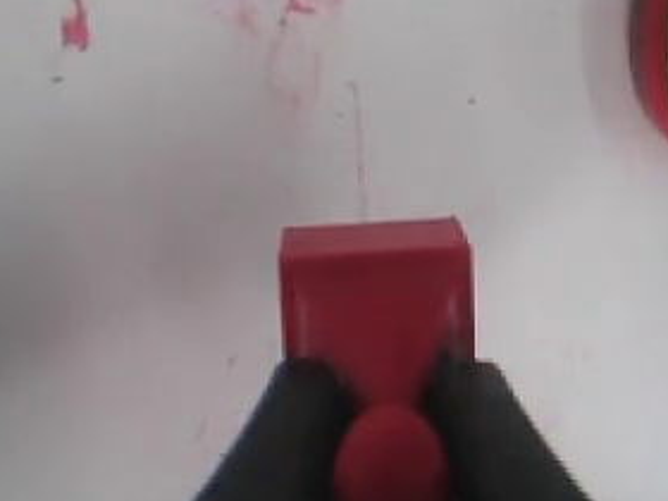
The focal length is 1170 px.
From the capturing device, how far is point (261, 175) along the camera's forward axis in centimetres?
15.8

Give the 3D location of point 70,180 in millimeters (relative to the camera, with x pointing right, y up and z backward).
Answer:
(-30, 8, -136)

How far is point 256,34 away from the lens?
15.3cm

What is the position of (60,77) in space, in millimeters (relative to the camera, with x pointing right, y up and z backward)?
(-31, 20, -133)

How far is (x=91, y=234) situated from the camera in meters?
0.14

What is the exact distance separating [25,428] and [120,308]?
17 mm

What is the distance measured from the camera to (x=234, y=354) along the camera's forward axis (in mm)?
160

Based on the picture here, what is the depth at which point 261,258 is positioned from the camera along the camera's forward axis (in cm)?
16.1

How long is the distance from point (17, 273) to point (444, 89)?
0.08 m

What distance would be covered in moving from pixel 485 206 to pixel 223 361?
60mm

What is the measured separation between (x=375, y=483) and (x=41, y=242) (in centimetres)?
5.3

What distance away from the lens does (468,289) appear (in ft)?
0.39

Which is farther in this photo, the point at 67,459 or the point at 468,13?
the point at 468,13

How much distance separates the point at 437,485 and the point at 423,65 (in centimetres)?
9.0

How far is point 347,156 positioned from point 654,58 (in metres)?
0.08

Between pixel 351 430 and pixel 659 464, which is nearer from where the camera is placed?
pixel 351 430

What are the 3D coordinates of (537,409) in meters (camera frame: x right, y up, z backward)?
(0.038, -0.029, -0.220)

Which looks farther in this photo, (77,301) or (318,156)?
(318,156)

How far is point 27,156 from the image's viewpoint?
5.19 inches

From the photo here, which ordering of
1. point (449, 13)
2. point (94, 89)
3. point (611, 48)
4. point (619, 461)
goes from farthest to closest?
point (619, 461) > point (611, 48) > point (449, 13) > point (94, 89)

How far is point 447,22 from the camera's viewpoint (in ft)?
0.60

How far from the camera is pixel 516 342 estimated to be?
0.692 ft

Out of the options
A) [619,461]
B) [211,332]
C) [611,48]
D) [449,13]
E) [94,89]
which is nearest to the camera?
[94,89]
